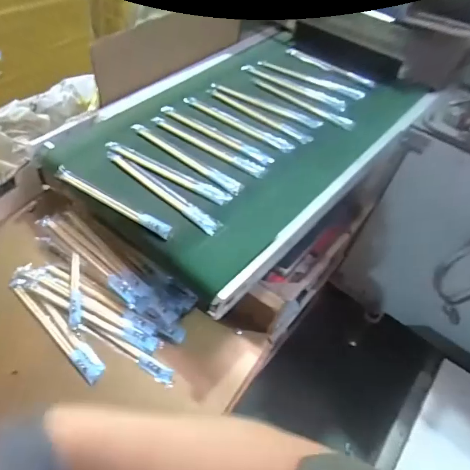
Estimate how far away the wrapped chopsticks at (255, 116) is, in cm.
74.6
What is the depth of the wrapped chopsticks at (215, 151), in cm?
68.0
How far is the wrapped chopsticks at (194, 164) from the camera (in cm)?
65.3
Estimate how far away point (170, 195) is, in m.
0.598
